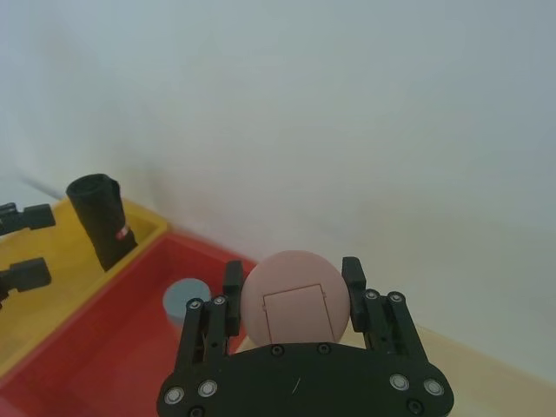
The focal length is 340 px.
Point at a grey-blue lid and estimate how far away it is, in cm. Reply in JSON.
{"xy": [188, 288], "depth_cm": 36.7}
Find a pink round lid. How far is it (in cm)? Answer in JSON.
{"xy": [294, 294], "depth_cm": 13.9}
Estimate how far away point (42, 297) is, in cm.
45.1
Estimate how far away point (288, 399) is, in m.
0.095
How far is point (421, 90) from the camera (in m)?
0.226
